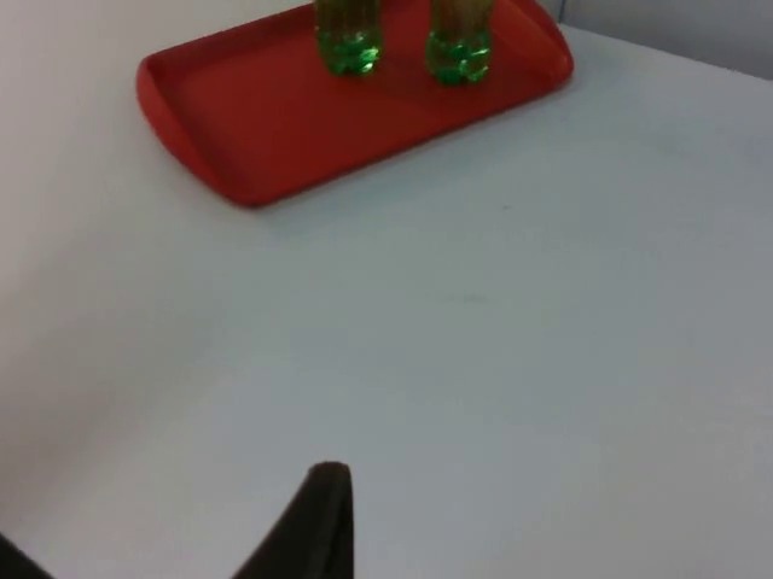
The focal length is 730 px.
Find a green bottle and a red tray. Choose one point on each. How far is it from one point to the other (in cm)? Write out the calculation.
Green bottle: at (350, 39), depth: about 68.2 cm
Red tray: at (243, 101), depth: about 68.5 cm
Offset across the image: about 11.5 cm
Depth offset = 68.5 - 68.2 = 0.3 cm
Straight-line distance = sqrt(offset across the image^2 + depth offset^2) = sqrt(11.5^2 + 0.3^2) = 11.5 cm
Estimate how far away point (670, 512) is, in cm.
40.0
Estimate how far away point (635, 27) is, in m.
0.738
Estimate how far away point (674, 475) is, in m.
0.414
